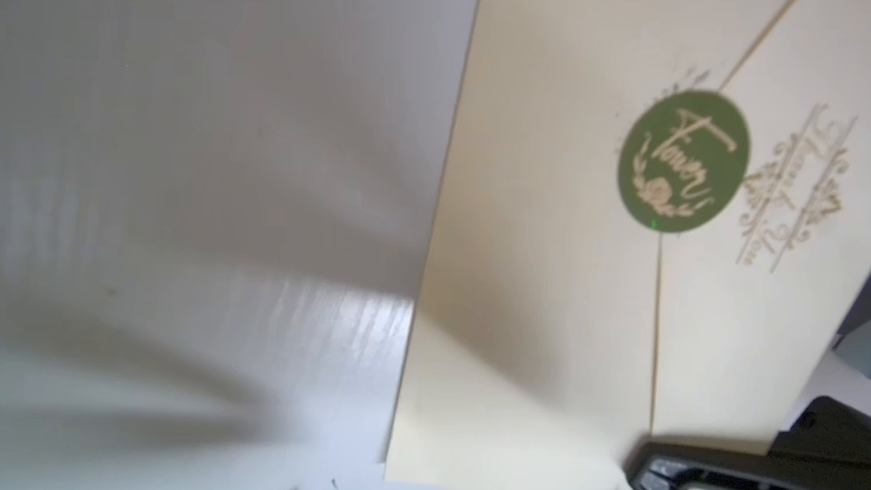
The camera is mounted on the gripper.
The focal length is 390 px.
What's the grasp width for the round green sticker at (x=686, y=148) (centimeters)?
About 3.2 cm
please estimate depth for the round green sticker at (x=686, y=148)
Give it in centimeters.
About 9.7 cm
